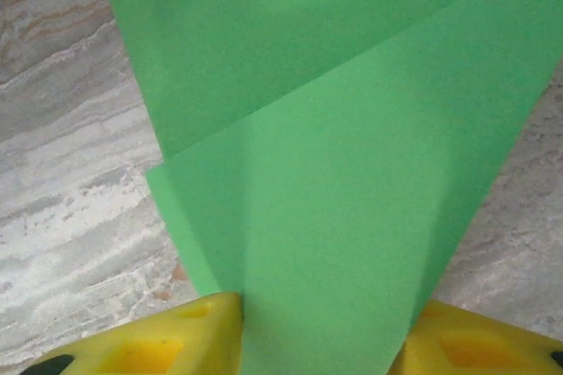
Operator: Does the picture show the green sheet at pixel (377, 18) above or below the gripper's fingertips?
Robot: above
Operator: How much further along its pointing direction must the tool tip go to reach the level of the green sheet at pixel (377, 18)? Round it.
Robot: 0.04 m
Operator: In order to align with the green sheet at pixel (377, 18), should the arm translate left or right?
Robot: right
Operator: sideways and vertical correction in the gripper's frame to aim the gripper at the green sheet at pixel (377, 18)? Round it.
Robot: 0.02 m to the right and 0.06 m up
